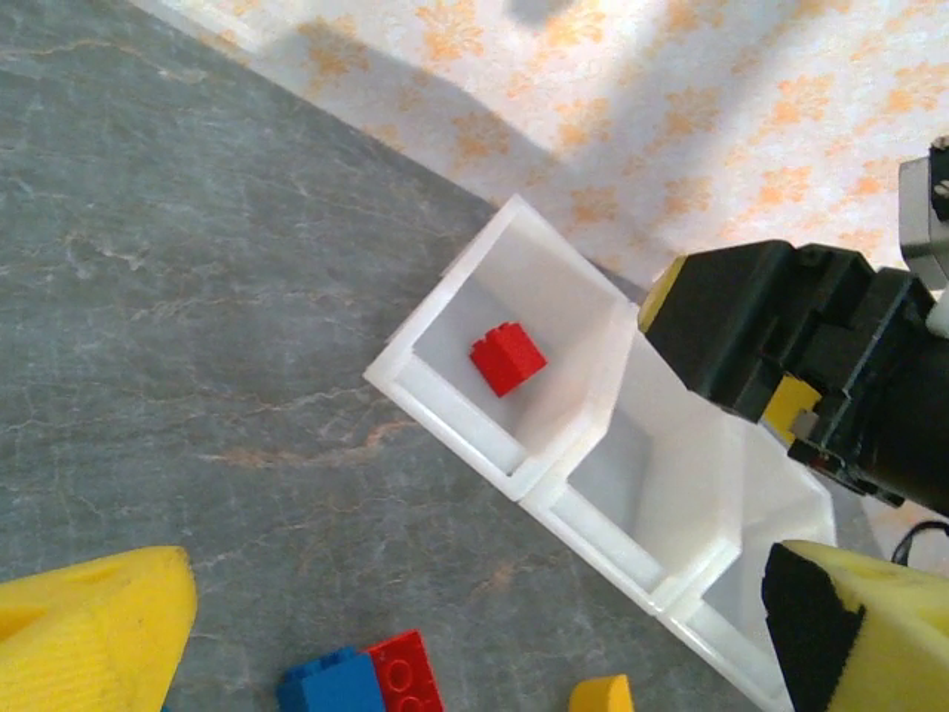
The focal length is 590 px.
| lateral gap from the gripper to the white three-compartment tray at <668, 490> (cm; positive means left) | -14.7 |
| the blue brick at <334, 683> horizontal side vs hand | left |
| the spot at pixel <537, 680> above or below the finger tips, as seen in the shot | below |
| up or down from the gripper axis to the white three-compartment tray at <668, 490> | down |
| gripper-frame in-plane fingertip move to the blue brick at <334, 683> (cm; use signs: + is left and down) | (5.7, 15.3) |
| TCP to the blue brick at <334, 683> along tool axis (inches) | 3.4 |
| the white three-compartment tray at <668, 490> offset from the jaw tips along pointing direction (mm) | 286 |
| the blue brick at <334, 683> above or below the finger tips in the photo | below |
